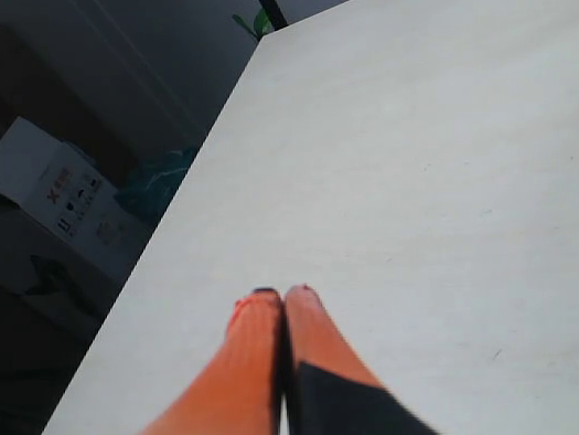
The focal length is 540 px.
Q1. What is the depth value of the cardboard box at pixel 41,181, in meters? Roughly is fine. Format: JSON
A1. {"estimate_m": 1.4}

Q2. Work out how far pixel 293,172 is from the camera's viewpoint. Answer in meters. Roughly is fine. Format: JSON
A2. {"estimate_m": 0.5}

Q3. Is it the case that pixel 227,276 is closer to the camera than pixel 72,105? Format: JSON
A3. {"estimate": true}

Q4. What's the camera depth reading for pixel 119,277, in meters? Roughly is fine. Format: JSON
A4. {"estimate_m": 1.6}

Q5. What distance separates pixel 207,215 from the camera, in meters? Roughly is fine. Format: JSON
A5. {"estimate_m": 0.5}

Q6. What's the depth to pixel 152,69, in meters? Roughly is fine. Format: JSON
A6. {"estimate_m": 1.6}

Q7. Let me know the depth of pixel 59,131. Answer in meters. Roughly is fine. Format: JSON
A7. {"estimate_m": 1.7}

Q8. What is the Euclidean distance between the cardboard box at pixel 41,181 and pixel 72,105, in meters? Roughly is fine. Format: JSON
A8. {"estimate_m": 0.4}

